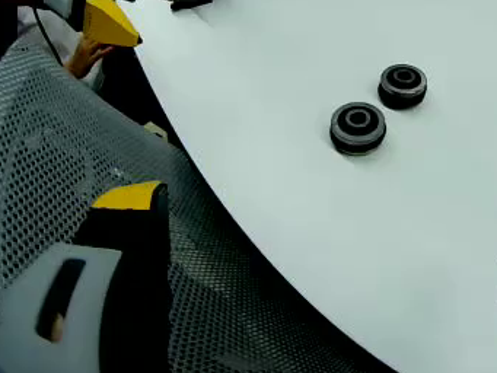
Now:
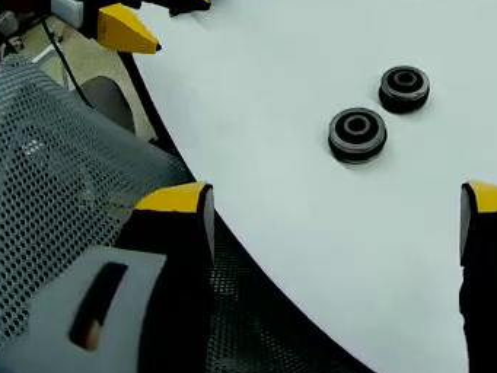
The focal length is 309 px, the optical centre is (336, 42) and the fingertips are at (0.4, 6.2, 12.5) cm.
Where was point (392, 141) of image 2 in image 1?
[392, 135]
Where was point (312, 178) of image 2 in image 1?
[313, 170]
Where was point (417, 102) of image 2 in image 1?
[415, 99]
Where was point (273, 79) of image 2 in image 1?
[274, 74]
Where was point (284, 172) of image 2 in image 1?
[287, 164]
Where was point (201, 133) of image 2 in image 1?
[203, 124]
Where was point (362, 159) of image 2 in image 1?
[363, 151]
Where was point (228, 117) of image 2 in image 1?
[227, 110]
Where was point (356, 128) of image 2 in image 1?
[357, 121]
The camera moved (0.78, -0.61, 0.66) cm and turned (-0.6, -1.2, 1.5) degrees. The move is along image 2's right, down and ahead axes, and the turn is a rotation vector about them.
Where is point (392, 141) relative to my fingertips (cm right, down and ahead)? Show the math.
Same point in image 1: (392, 135)
Lens distortion: too large to triangulate
Depth by eye ≈ 22.5 cm
Right of the camera ≈ 4.3 cm
Down from the camera ≈ 7.6 cm
Offset = (right, down, depth) - fingertips = (4.3, 7.6, 22.5) - (0.4, 6.2, 12.5) = (3.9, 1.4, 10.0) cm
Would the fingertips close on that exact spot? no
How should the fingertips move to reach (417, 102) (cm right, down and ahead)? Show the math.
Same point in image 1: (415, 99)
Lens distortion: small
Without the rotation = (415, 99) rotated by (0.6, 1.2, -1.5) degrees = (423, 94)
Disparity in y = 94 - 102 = -8 px, too small to triangulate
Depth by eye ≈ 24.2 cm
Right of the camera ≈ 6.6 cm
Down from the camera ≈ 4.9 cm
Offset = (right, down, depth) - fingertips = (6.6, 4.9, 24.2) - (0.4, 6.2, 12.5) = (6.2, -1.3, 11.7) cm
Would the fingertips close on that exact spot? no
